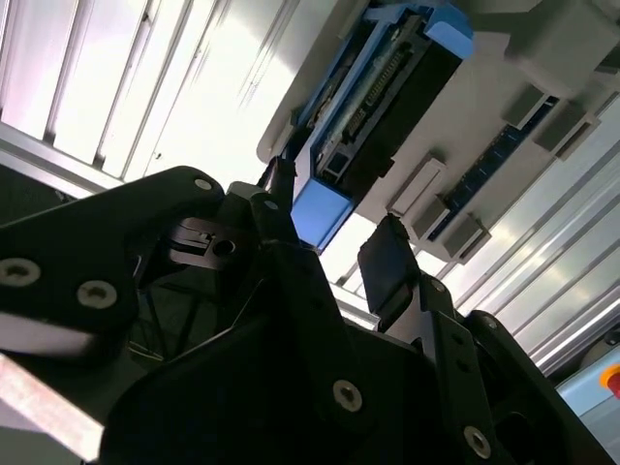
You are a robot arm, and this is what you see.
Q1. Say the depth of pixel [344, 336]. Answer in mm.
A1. 75 mm

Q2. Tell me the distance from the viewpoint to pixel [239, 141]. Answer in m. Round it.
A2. 0.31 m

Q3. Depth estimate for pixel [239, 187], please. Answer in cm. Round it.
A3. 12 cm

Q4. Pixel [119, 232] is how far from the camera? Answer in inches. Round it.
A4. 3 in

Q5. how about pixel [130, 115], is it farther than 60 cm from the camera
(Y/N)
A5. N

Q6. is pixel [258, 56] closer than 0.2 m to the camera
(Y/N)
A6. N

